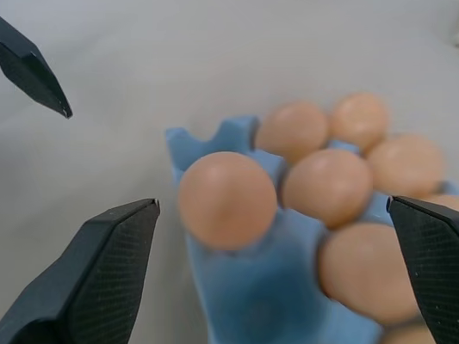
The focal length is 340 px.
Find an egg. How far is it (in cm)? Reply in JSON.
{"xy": [226, 193], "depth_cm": 14.6}
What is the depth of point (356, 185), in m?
0.151
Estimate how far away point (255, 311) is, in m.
0.132
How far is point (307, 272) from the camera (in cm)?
14.1
